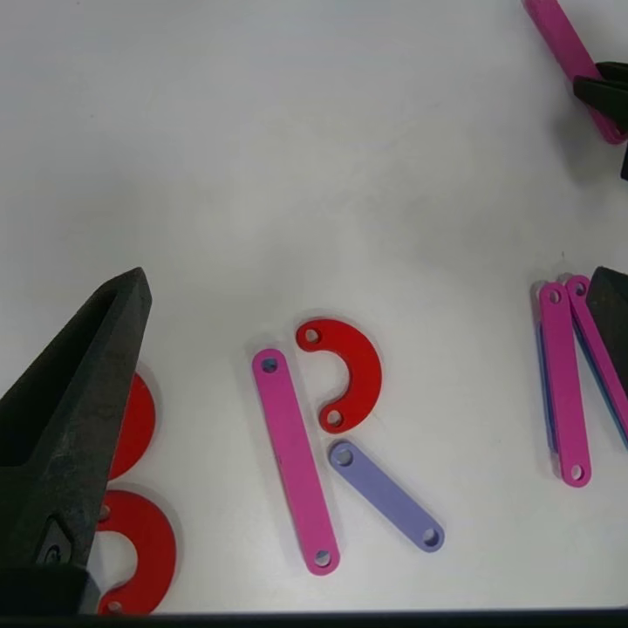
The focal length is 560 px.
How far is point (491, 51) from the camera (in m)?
0.396
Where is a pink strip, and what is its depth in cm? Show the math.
Position in the image: (270, 367)
Edges: (264, 349), (326, 573)
Size in the image = √((326 − 264)² + (573 − 349)²) = 232 px
Physical size ≈ 13.1 cm
Distance = focal length × physical size ÷ size in the image = 560 × 13.1 ÷ 232 = 31.6 cm
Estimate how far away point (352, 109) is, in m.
0.369
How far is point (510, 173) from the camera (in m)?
0.385
